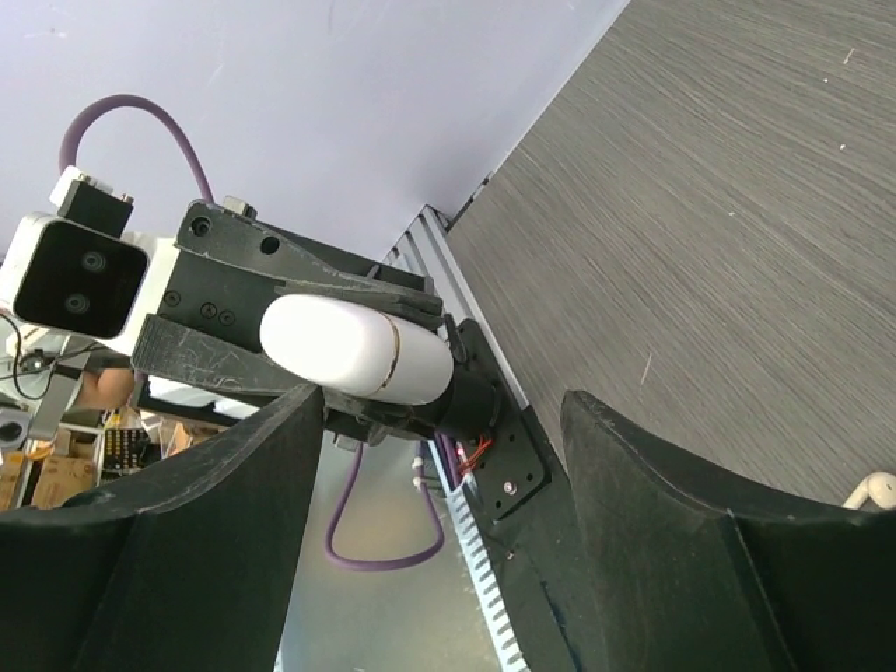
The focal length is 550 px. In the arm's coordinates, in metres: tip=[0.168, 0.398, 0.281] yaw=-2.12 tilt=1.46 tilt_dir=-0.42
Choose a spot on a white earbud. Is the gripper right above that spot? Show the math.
White earbud: pixel (870, 489)
Spot straight below the gripper: (439, 401)
Offset right in the picture ≈ 0.043 m
Offset up in the picture ≈ 0.011 m (measured parallel to the ground, though from here the point appears below the landing spot)
Picture right, in the arm's axes = (cos(yaw), sin(yaw)) = (cos(-2.12), sin(-2.12)) = (-0.522, -0.853)
Picture up, in the arm's axes = (-sin(yaw), cos(yaw)) = (0.853, -0.522)
Move = offset right × picture right + offset up × picture up = 0.043 × (-0.522, -0.853) + 0.011 × (0.853, -0.522) = (-0.013, -0.042) m
Goal = tip + move = (0.168, 0.398) + (-0.013, -0.042) = (0.155, 0.356) m
Distance to move = √((-0.013)² + (-0.042)²) = 0.044 m
Lined up (within 0.02 m)? 0.044 ≥ 0.02, so no
